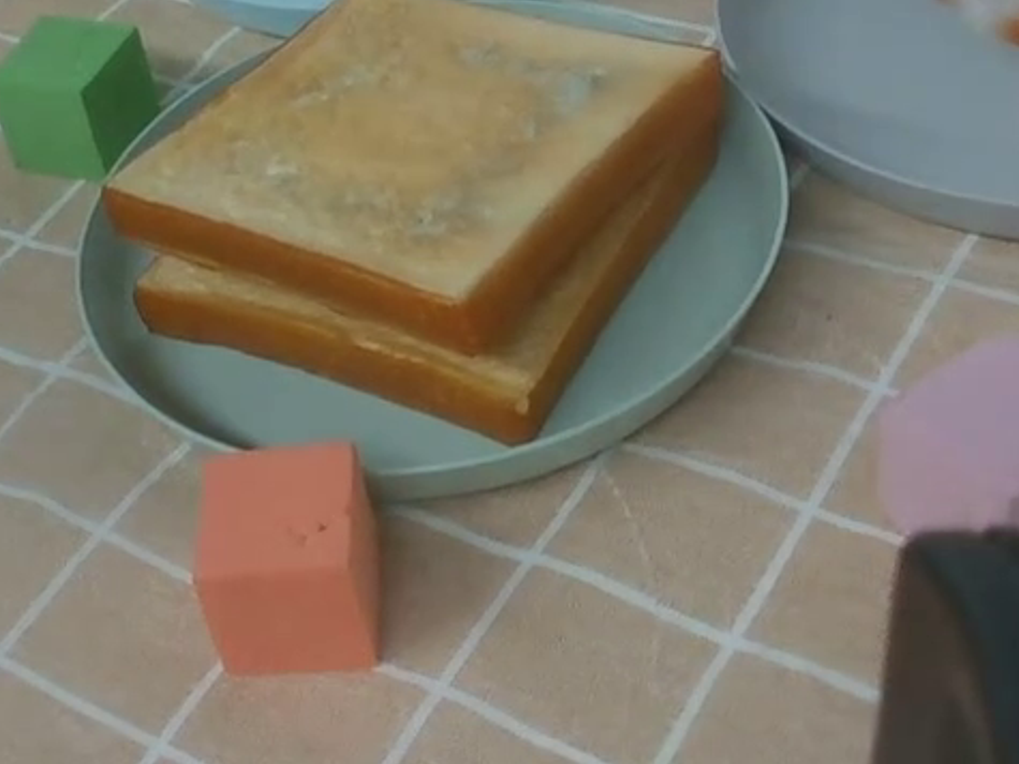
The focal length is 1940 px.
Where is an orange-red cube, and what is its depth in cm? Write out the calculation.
Location: (288, 554)
Edge pixels: (281, 449), (293, 672)
Apparent size = sqrt((293 - 281)**2 + (672 - 449)**2) = 223 px
Actual size ~ 4.8 cm
Depth = focal length * actual size / apparent size = 1940 * 4.8 / 223 = 41.8 cm
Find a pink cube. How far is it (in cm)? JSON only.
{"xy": [1000, 441], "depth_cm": 39.4}
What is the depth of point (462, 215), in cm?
46.1
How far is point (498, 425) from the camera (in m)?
0.461
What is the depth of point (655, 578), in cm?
42.7
